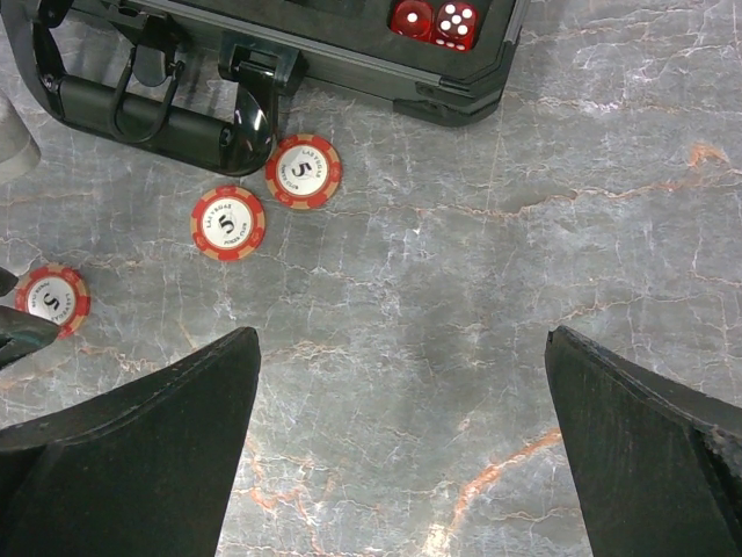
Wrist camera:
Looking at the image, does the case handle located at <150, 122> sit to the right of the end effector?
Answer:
nope
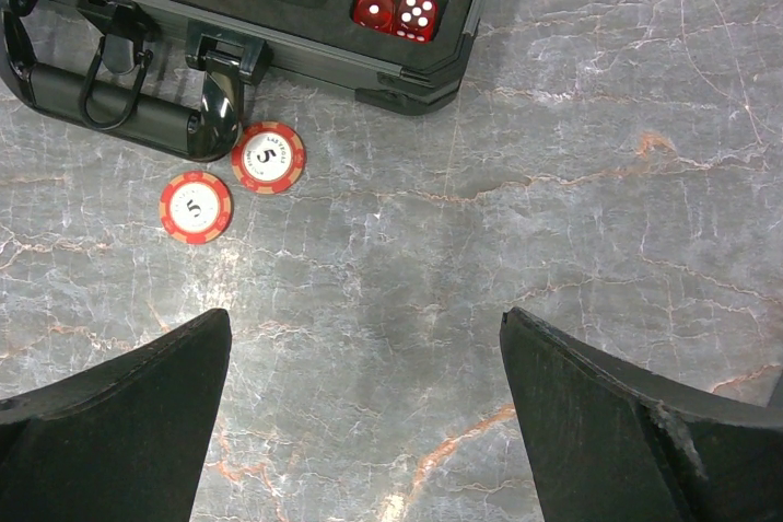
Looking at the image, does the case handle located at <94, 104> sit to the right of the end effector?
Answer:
nope
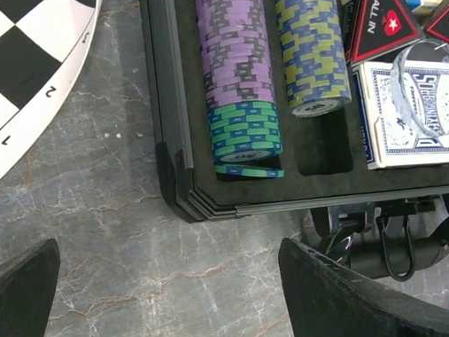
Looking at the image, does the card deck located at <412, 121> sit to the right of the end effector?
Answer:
yep
